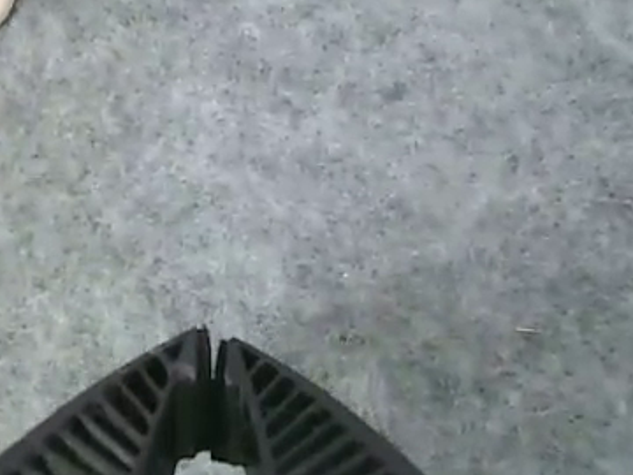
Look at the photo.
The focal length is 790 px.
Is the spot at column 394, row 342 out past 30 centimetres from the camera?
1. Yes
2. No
2
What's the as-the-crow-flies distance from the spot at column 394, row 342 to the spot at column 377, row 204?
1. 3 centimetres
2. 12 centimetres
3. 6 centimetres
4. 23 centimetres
1
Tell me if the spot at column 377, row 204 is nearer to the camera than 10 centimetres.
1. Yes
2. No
2
